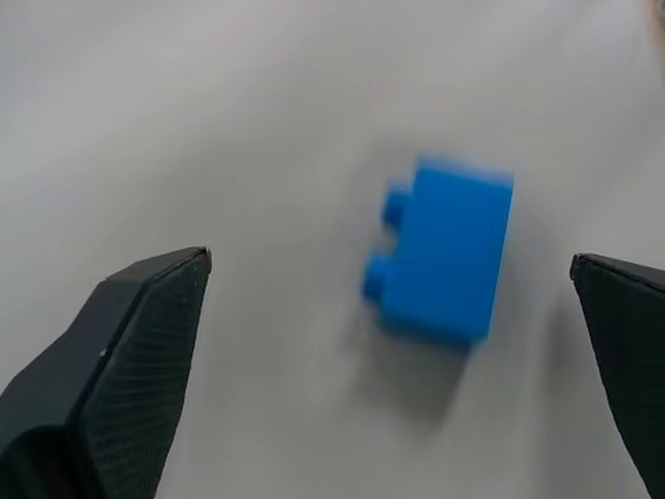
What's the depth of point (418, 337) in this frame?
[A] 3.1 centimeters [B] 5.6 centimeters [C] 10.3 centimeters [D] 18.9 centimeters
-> C
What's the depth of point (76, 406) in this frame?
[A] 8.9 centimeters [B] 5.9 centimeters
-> B
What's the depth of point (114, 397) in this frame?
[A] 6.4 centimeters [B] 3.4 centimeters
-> A
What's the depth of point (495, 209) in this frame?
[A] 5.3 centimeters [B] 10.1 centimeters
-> B
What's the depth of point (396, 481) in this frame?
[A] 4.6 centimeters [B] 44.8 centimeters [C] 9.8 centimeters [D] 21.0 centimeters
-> C
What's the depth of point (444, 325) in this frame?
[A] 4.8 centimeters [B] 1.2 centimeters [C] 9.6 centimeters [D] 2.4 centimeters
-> C
